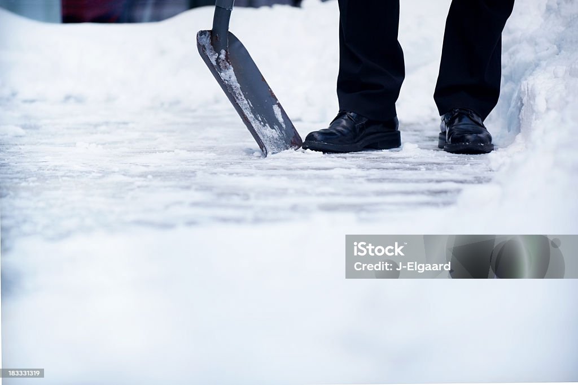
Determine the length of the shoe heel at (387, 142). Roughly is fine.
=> 10 cm
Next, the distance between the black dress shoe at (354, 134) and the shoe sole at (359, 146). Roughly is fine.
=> 4 cm
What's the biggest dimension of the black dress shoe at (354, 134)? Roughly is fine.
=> 26 cm
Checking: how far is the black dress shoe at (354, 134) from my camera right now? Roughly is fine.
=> 254 cm
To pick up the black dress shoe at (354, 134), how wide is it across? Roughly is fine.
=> 11 cm
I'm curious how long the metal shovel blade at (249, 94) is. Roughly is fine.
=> 39 cm
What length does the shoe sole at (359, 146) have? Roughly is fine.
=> 28 cm
